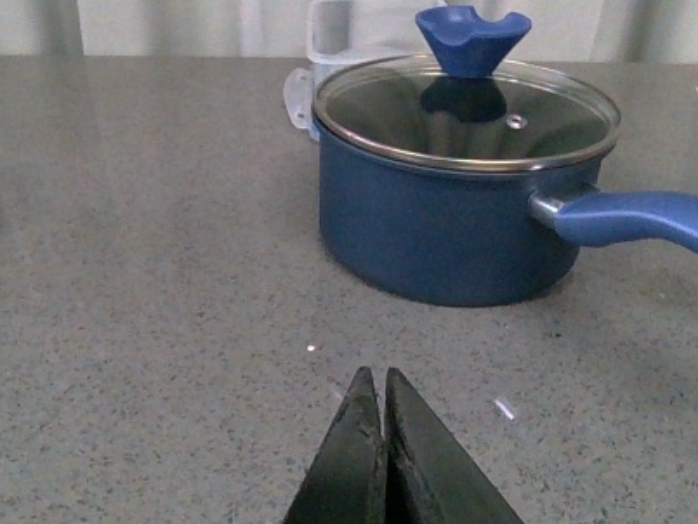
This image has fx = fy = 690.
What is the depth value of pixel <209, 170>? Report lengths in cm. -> 51.4 centimetres
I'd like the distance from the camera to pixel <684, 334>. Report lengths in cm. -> 36.8 centimetres
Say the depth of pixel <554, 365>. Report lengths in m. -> 0.344 metres
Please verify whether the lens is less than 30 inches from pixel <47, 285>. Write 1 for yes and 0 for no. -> 1
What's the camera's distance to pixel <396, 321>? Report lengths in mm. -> 367 millimetres
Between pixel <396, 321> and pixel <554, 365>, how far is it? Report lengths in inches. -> 3.2 inches
